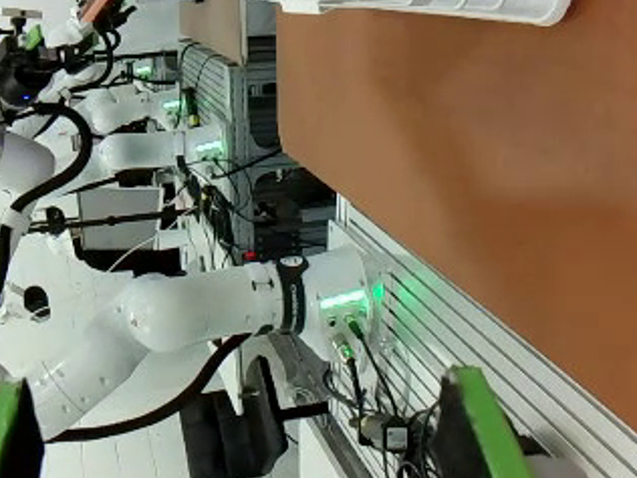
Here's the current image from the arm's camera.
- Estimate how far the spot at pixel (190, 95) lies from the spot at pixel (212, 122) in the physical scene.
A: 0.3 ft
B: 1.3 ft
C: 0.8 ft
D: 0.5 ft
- B
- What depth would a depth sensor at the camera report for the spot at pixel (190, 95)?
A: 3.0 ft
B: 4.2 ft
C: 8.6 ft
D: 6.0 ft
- C
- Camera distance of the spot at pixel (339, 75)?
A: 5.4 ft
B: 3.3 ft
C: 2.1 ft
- B
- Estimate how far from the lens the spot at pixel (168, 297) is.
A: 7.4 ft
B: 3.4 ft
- B
